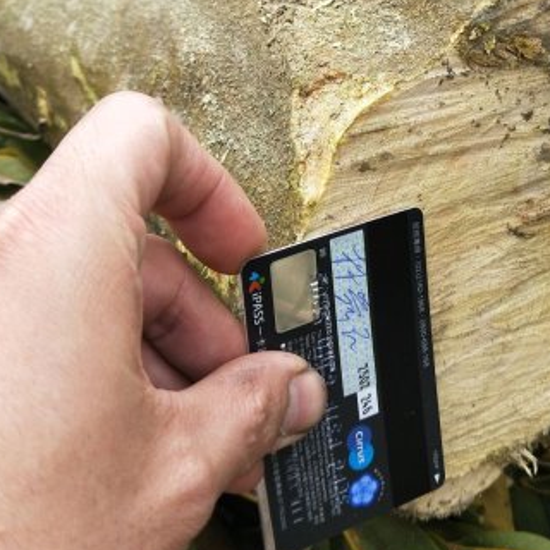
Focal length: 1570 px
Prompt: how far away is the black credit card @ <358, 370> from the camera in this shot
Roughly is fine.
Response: 19in

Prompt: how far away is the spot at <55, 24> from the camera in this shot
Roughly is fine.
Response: 24in

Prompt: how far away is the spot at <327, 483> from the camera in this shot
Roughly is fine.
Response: 19in

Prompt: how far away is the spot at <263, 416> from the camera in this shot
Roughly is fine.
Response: 18in

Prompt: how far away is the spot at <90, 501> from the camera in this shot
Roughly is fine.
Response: 16in

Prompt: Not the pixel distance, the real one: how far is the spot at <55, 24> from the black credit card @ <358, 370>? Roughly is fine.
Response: 8in

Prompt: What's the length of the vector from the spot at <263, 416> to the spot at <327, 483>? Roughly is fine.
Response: 2in

